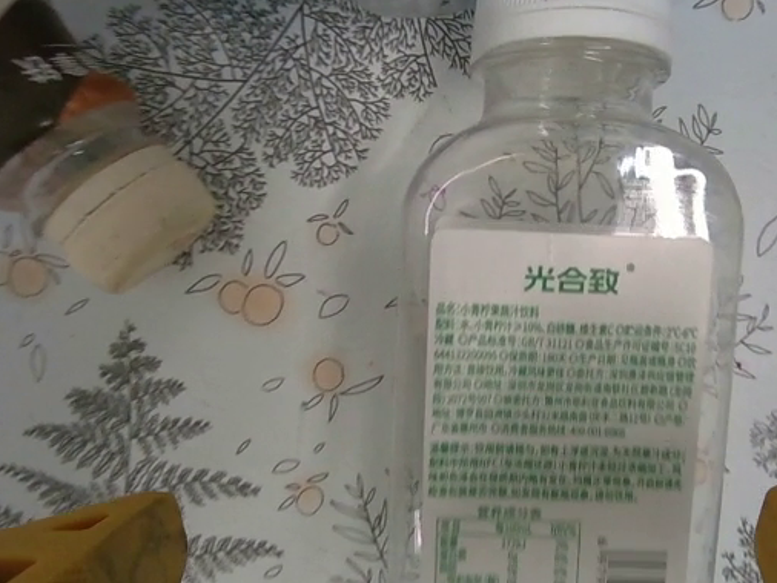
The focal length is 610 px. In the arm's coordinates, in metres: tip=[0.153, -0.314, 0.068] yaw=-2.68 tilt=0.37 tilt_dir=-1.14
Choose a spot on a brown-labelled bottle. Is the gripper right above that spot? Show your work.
Brown-labelled bottle: pixel (65, 126)
Where the gripper would land: (468, 471)
Gap right in the image ≈ -0.076 m
Gap up in the image ≈ 0.067 m
Image right, in the arm's axes = (cos(yaw), sin(yaw)) = (cos(-2.68), sin(-2.68)) = (-0.895, -0.445)
Image up, in the arm's axes = (-sin(yaw), cos(yaw)) = (0.445, -0.895)
Move = gap right × image right + gap up × image up = -0.076 × (-0.895, -0.445) + 0.067 × (0.445, -0.895) = (0.098, -0.026) m
New position = tip + move = (0.153, -0.314) + (0.098, -0.026) = (0.251, -0.340) m
Length of the move = √(0.098² + (-0.026)²) = 0.101 m
Lined up (within 0.02 m)? 0.101 ≥ 0.02, so no
